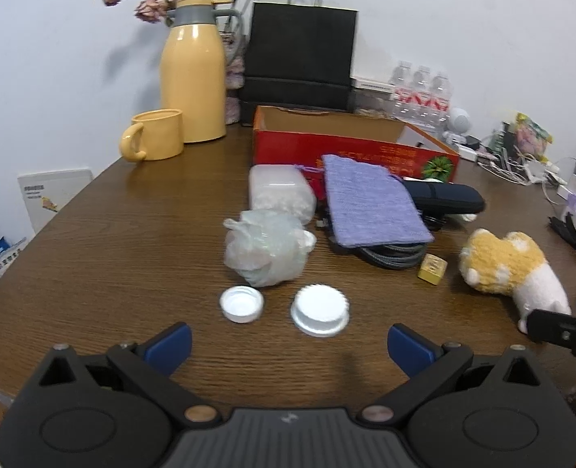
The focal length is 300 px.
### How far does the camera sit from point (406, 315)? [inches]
9.0

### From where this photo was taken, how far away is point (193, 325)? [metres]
0.206

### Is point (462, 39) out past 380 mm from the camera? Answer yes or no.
yes

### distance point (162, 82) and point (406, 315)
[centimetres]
59.1

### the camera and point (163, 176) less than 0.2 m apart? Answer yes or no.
no

